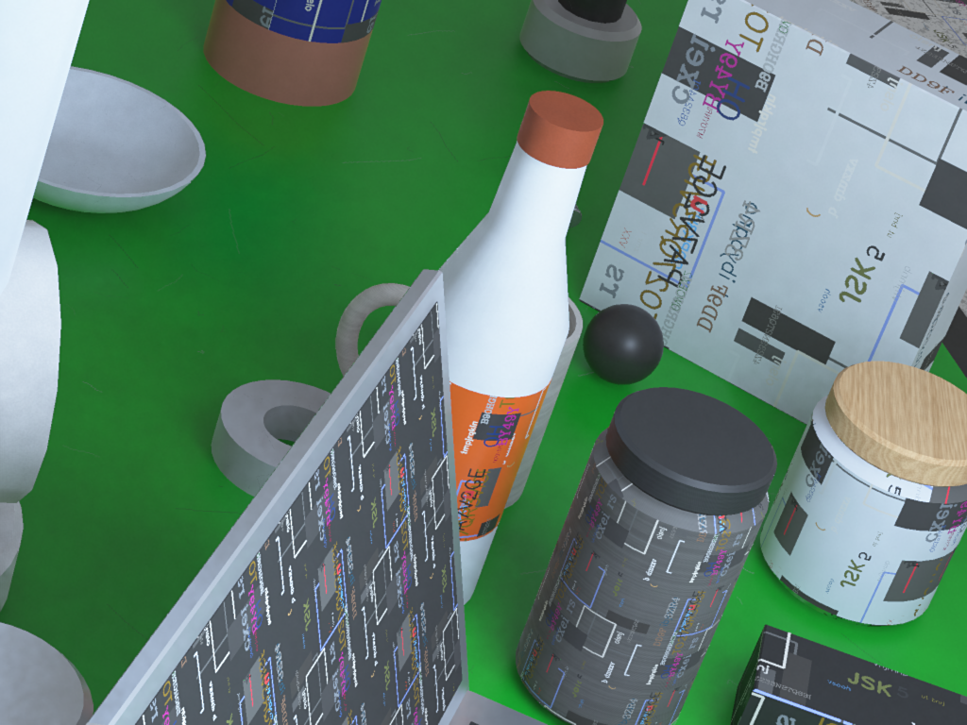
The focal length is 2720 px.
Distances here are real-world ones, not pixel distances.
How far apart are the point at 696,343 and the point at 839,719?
0.313 m

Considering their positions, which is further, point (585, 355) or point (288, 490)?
point (585, 355)

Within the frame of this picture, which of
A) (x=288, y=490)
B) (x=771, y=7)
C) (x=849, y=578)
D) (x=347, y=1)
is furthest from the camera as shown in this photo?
(x=347, y=1)

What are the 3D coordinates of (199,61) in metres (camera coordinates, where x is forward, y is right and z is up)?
(1.498, -0.156, 0.166)

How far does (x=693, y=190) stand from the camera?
1.345 meters

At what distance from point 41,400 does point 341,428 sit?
0.132 meters

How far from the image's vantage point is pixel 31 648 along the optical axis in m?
0.891

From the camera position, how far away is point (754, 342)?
4.462 feet

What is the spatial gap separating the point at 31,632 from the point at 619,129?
61.9 centimetres

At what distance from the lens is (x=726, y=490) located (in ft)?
3.431

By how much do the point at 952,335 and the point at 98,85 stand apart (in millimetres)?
1518

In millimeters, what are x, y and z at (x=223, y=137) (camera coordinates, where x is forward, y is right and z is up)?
(1436, -137, 119)

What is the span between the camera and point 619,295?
4.553ft

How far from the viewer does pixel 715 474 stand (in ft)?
3.446

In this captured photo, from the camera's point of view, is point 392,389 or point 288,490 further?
point 392,389

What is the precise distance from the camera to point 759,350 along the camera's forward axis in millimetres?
1361

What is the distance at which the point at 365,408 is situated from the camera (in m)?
0.941
